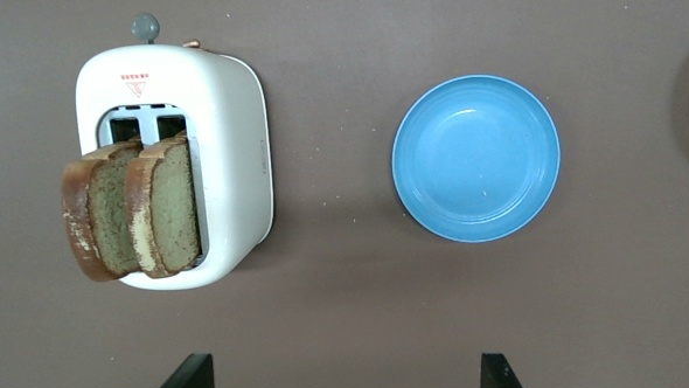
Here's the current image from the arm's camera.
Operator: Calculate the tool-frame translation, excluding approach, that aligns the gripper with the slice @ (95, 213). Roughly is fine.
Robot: 20 cm left, 3 cm up
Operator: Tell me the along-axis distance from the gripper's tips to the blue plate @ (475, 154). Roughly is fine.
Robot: 39 cm
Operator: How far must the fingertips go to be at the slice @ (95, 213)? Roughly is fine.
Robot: 27 cm
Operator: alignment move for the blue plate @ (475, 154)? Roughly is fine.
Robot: 13 cm right, 7 cm up
